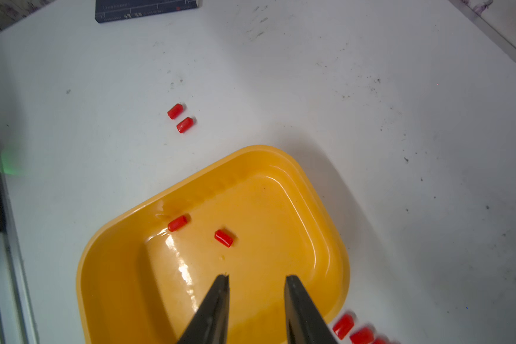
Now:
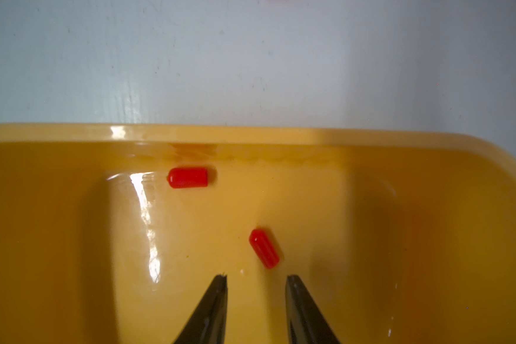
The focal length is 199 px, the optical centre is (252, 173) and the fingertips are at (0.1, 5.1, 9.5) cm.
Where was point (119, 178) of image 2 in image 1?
[148, 241]
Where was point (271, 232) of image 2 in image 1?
[225, 228]
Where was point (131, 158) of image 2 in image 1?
[149, 225]
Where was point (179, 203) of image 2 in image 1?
[178, 238]
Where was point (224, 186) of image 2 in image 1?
[195, 219]
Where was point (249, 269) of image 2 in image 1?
[223, 254]
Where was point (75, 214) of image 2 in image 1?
[134, 266]
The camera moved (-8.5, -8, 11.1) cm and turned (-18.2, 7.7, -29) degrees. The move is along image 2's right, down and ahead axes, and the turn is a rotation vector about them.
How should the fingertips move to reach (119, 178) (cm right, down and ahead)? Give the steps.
In image 1: (148, 241)
Lens distortion: small, but non-square pixels can throw off triangulation
Depth by eye: about 12.4 cm
Right of the camera = (x - centre x) * depth / focal length = (119 - 252) * 12.4 / 199 = -8.3 cm
Down from the camera = (y - centre y) * depth / focal length = (178 - 173) * 12.4 / 199 = 0.3 cm
Offset = (right, down, depth) - fingertips = (-8.3, 0.3, 12.4) - (0.1, 5.1, 9.5) = (-8.4, -4.8, 2.9) cm
Is that point where the fingertips would close? no
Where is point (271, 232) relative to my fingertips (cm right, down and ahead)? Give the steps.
In image 1: (225, 228)
Lens distortion: small
Corrected for the turn = (225, 228) rotated by (18.2, -7.7, 29) degrees = (191, 140)
Disparity in y = 140 - 232 = -92 px
Pixels from centre = 140 - 173 = -33 px
Depth = (focal length * move down - pixels from centre * move ahead) / disparity = (199 * (-8) - (-33) * 11.1) / (-92) = (-1592 - (-366.3)) / (-92) = -1225.7 / (-92) = 13.3 cm
Right of the camera: about 1.3 cm
Down from the camera: about 3.6 cm
Offset = (right, down, depth) - fingertips = (1.3, 3.6, 13.3) - (0.1, 5.1, 9.5) = (1.2, -1.5, 3.8) cm
Is that point where the fingertips would close? no
